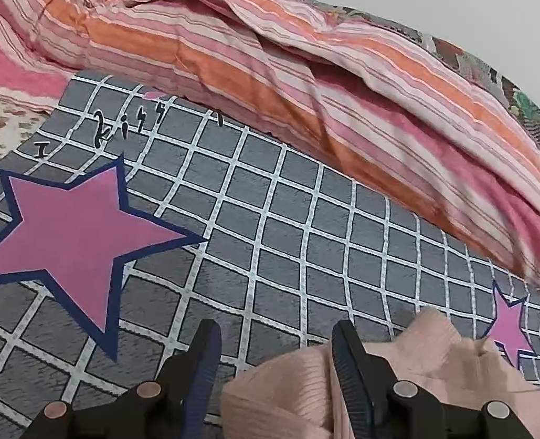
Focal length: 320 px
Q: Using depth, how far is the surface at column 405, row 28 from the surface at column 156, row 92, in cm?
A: 38.4 cm.
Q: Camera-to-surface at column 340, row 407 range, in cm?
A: 13.9 cm.
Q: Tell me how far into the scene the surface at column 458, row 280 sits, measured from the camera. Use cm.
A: 31.7 cm.
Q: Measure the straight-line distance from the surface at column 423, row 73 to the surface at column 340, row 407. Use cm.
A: 37.2 cm.
